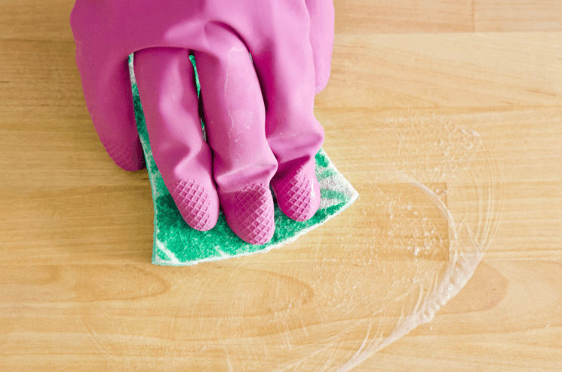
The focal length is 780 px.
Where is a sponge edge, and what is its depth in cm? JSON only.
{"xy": [222, 236], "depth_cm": 35.8}
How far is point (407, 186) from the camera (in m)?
0.373
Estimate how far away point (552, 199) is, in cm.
37.6
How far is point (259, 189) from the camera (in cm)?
33.9
